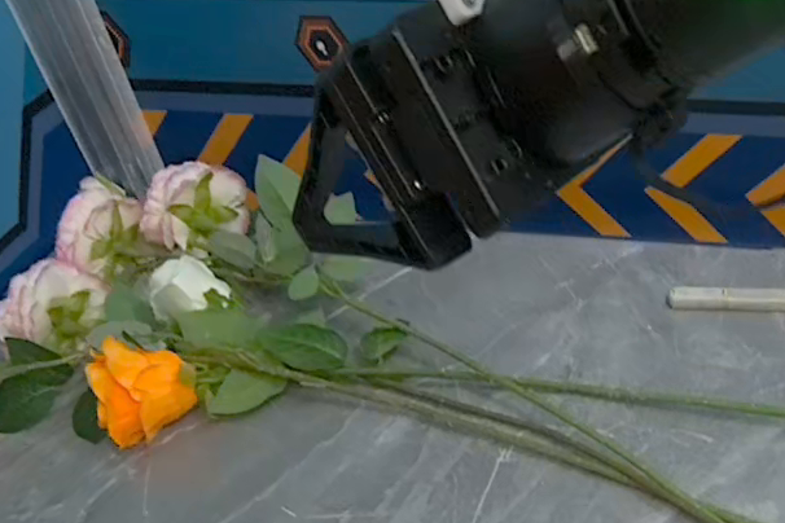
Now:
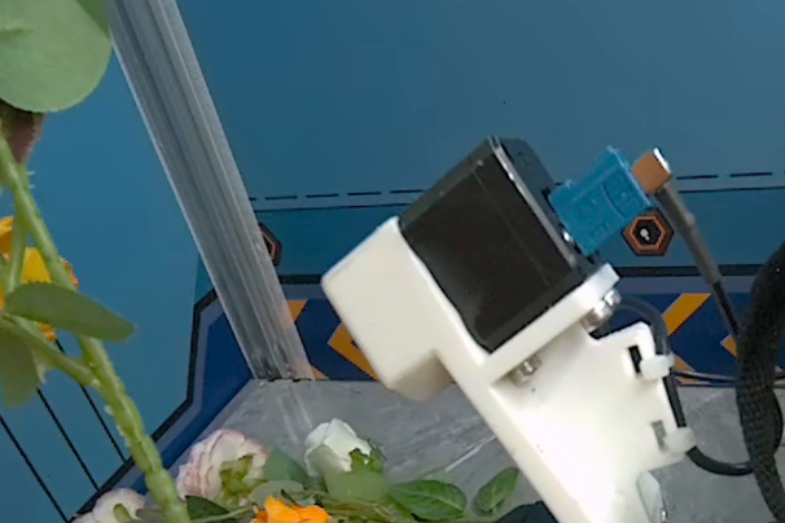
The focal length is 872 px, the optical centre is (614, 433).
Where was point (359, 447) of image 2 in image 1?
[216, 288]
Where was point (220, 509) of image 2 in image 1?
[50, 354]
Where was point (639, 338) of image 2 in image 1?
moved
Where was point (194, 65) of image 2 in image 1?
out of view
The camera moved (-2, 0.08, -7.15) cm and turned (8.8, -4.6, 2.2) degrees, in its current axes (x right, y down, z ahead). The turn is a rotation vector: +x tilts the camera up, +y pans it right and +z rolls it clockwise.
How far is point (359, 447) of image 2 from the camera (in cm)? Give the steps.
Match in image 1: (216, 288)
Lens distortion: small, but non-square pixels can throw off triangulation
Depth ≈ 68.8 cm
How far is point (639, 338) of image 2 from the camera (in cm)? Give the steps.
Match in image 1: it moved, so can't triangulate
Depth ≈ 18.4 cm
